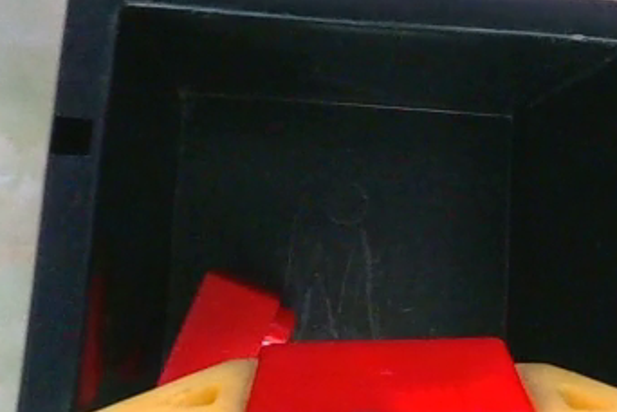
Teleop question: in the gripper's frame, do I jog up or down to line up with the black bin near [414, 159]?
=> Down.
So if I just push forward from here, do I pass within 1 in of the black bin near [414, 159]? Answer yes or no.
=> No.
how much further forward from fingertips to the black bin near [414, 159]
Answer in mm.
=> 113 mm.
